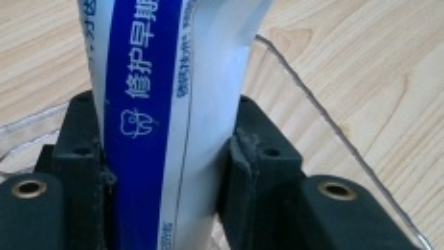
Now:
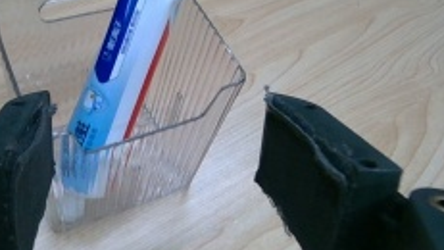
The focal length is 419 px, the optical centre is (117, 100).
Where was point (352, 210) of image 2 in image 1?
on the gripper
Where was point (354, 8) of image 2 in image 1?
out of view
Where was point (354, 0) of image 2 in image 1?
out of view
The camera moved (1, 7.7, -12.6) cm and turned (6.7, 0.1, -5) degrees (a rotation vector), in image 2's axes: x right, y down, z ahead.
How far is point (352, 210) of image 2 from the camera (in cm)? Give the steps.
Match in image 1: it moves with the camera, so can't triangulate
Depth by eye ≈ 6.9 cm
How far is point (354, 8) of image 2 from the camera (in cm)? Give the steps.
Match in image 1: out of view, so can't triangulate
Depth by eye ≈ 44.2 cm
